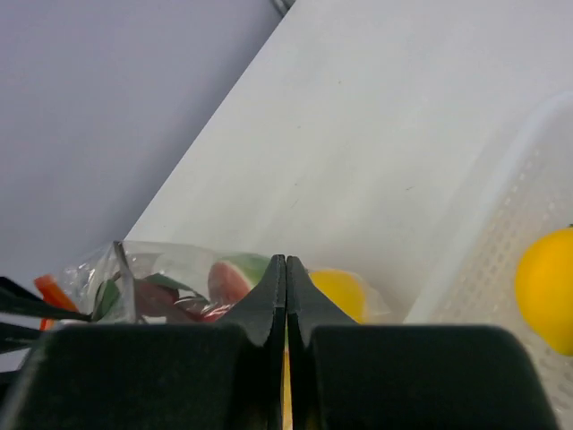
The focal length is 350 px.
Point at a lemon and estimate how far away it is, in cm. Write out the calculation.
Position in the image: (543, 278)
Edge pixels: (543, 237), (543, 339)
Size in pixels = 339 - 237 = 102 px
Real size ≈ 7.1 cm
Depth = focal length × real size / size in pixels = 350 × 7.1 / 102 = 24.4 cm
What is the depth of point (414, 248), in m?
0.361
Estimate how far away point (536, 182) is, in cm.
32.4
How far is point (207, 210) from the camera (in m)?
0.582
